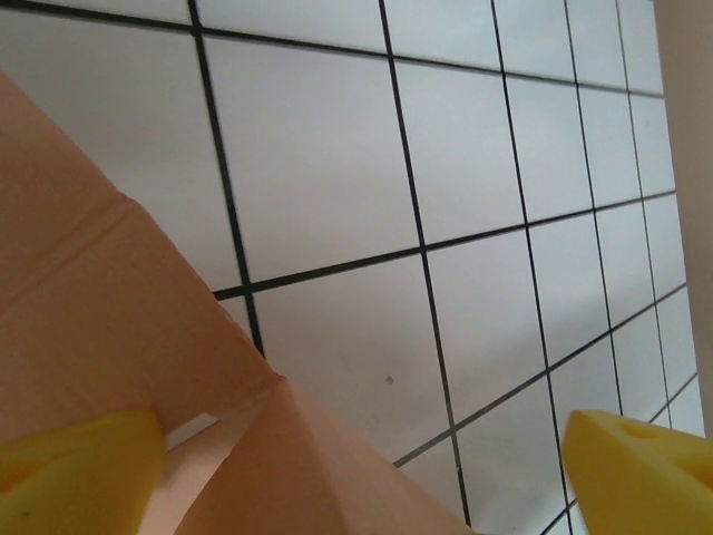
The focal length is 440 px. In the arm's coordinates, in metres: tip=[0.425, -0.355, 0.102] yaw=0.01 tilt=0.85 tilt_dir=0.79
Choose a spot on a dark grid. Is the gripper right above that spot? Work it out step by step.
Dark grid: pixel (194, 28)
Going straight down, the gripper lands at: (208, 380)
Gap right in the image ≈ -0.011 m
Gap up in the image ≈ 0.132 m
Image right, in the arm's axes = (cos(yaw), sin(yaw)) = (cos(0.01), sin(0.01)) = (1.000, 0.010)
Image up, in the arm's axes = (-sin(yaw), cos(yaw)) = (-0.010, 1.000)
Move = gap right × image right + gap up × image up = -0.011 × (1.000, 0.010) + 0.132 × (-0.010, 1.000) = (-0.012, 0.132) m
Target = tip + move = (0.425, -0.355) + (-0.012, 0.132) = (0.413, -0.223) m
Distance to move = √((-0.012)² + 0.132²) = 0.133 m
Lined up (within 0.02 m)? 0.133 ≥ 0.02, so no
